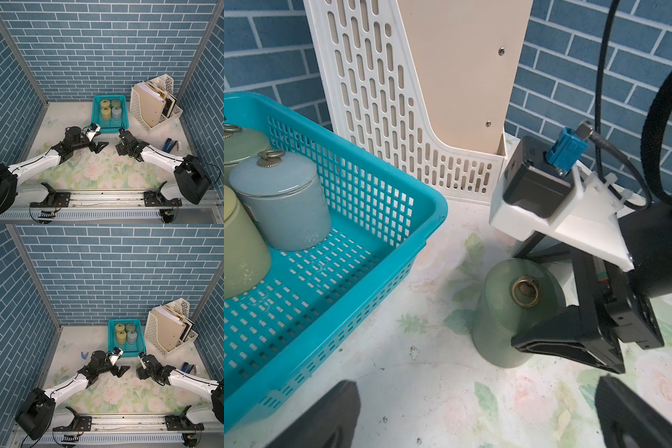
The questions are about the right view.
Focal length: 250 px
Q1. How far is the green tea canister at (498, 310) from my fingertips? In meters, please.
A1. 0.126m

